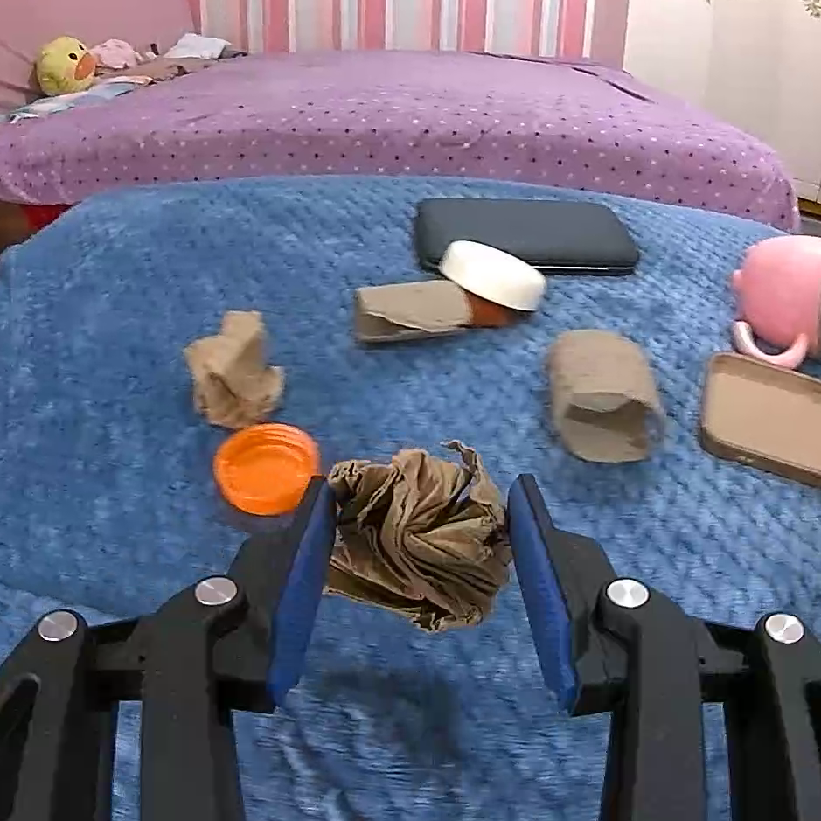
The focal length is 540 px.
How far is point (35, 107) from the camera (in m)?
1.211
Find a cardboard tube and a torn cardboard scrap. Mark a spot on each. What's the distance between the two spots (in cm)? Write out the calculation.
Cardboard tube: at (603, 398), depth ≈ 20.2 cm
Torn cardboard scrap: at (233, 372), depth ≈ 20.9 cm
Offset in the image plane ≈ 14.7 cm
Depth offset = 20.9 - 20.2 = 0.7 cm
Distance = √(offset in the image plane² + depth offset²) = √(14.7² + 0.7²) = 14.7 cm
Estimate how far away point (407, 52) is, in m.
2.248
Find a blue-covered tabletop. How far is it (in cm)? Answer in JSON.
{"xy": [69, 328], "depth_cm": 27.9}
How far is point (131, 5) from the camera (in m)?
1.858
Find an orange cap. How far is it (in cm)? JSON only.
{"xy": [266, 468], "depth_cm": 20.8}
